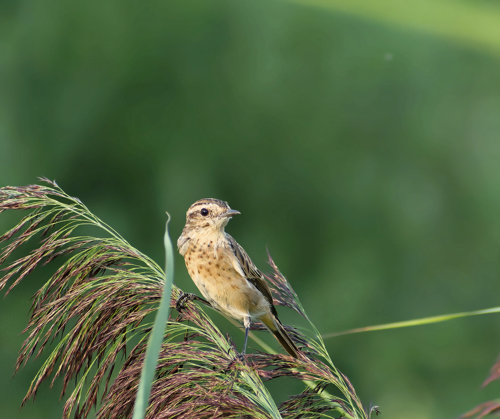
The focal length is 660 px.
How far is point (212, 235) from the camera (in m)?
0.42
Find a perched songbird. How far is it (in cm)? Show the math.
Pixel: (226, 271)
Edges: (187, 210), (294, 357)
Span in pixels = sqrt((294 - 187)^2 + (357 - 210)^2) = 182 px
Physical span ≈ 11.4 cm
Distance from the camera = focal length * physical span / span in pixels = 660 * 11.4 / 182 = 41.3 cm
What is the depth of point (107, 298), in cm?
35.8
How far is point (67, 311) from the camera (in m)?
0.37
